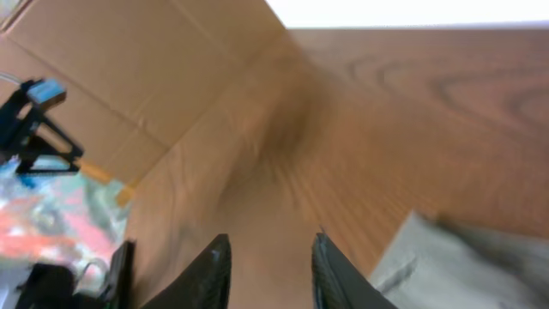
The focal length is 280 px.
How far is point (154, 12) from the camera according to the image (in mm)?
840

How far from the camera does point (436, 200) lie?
26.8 cm

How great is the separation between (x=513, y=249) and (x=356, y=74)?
35.5 centimetres

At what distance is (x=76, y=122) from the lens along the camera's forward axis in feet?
2.988

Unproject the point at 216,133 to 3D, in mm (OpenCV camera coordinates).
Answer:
(-154, -55, 777)

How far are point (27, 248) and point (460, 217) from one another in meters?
1.341

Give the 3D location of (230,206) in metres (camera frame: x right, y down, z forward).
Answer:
(-0.076, 0.096, 0.506)

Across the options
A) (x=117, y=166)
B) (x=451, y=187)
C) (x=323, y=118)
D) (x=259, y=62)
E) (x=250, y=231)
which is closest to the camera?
(x=451, y=187)

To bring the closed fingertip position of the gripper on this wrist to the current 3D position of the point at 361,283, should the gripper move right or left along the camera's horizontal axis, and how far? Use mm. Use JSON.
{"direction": "right", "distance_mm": 20}

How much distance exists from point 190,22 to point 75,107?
0.461m

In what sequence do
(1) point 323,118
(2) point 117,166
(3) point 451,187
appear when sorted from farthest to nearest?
(2) point 117,166
(1) point 323,118
(3) point 451,187

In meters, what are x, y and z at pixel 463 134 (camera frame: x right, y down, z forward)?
(0.201, -0.020, 0.290)

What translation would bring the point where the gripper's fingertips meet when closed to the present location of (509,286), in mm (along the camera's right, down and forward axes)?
(171, 61, 103)

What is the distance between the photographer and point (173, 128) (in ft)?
3.295

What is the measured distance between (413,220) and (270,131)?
351mm

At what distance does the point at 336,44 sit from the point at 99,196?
3.233 ft

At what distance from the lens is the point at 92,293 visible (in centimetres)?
53.8

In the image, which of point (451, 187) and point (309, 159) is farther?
point (309, 159)

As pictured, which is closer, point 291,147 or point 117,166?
point 291,147

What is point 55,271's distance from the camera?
0.483m

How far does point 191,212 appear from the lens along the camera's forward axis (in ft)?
1.948

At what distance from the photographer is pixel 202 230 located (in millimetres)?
521

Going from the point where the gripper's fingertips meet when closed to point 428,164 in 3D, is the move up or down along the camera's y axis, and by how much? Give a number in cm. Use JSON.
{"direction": "up", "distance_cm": 2.3}

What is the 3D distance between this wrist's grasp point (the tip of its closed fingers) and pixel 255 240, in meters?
0.327

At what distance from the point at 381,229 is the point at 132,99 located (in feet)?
2.963

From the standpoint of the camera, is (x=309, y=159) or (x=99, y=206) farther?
(x=99, y=206)

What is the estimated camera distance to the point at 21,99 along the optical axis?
37.6cm
